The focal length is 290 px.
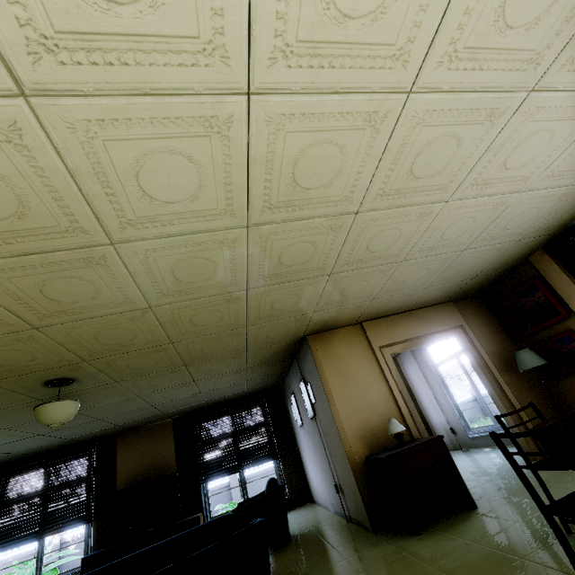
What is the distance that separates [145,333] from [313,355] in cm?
265

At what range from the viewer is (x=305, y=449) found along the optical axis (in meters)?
6.80

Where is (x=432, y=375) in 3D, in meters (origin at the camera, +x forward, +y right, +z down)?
(7.82, 3.95, 2.38)

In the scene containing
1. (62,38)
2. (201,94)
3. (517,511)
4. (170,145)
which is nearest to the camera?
(62,38)

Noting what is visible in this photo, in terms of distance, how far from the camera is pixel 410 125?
6.45ft

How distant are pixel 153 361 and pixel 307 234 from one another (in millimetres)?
2999

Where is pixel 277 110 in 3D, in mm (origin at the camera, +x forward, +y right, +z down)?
(1623, -58, -1002)

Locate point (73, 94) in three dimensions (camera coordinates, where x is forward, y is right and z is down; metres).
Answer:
(1.32, -0.98, -0.89)

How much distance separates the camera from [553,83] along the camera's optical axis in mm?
2008

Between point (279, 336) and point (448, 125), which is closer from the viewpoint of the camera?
point (448, 125)

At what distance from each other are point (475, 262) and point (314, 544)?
4749 millimetres

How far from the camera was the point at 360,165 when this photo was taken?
2143 mm

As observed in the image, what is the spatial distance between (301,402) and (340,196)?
5.09 meters

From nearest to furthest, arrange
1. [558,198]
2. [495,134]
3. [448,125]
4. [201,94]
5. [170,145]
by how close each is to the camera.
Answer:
[201,94] < [170,145] < [448,125] < [495,134] < [558,198]

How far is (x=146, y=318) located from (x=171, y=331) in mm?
476

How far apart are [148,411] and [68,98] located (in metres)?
6.50

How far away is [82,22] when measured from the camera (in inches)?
44.3

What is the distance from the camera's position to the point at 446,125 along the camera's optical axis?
6.73 feet

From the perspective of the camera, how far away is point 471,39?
62.9 inches

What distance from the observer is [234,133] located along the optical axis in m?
1.67

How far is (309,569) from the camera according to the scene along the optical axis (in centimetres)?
329

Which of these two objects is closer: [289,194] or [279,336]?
[289,194]

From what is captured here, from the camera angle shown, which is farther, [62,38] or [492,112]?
[492,112]
